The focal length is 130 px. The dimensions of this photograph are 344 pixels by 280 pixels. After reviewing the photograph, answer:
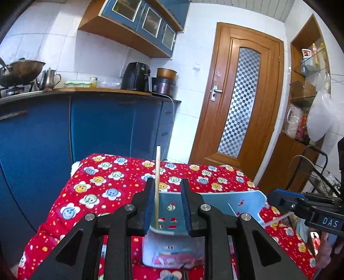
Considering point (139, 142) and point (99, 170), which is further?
point (139, 142)

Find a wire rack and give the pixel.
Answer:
[323, 178]

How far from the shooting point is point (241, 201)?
0.604 ft

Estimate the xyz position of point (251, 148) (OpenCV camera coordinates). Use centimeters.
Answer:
(92.9, 1.4, 129.7)

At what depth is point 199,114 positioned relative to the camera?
57.35 inches

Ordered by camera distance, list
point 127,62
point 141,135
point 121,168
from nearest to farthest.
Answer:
1. point 121,168
2. point 141,135
3. point 127,62

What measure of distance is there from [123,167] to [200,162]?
1.329 m

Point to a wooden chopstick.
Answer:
[157,183]

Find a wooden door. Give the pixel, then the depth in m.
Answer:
(241, 108), 1.243 m

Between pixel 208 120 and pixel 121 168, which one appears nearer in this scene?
pixel 121 168

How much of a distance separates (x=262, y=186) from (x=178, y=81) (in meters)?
1.528

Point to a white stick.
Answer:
[277, 220]

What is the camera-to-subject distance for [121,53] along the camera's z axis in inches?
40.80

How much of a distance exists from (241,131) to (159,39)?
4.356ft

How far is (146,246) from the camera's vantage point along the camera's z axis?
119 millimetres

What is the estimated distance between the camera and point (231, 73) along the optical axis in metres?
1.172

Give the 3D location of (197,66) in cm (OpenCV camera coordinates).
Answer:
(32.0, -93.8, 130.5)

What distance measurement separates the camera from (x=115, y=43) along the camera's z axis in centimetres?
91.4

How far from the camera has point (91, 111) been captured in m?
0.542

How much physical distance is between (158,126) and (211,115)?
23.86 inches

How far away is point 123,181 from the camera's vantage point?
313 millimetres
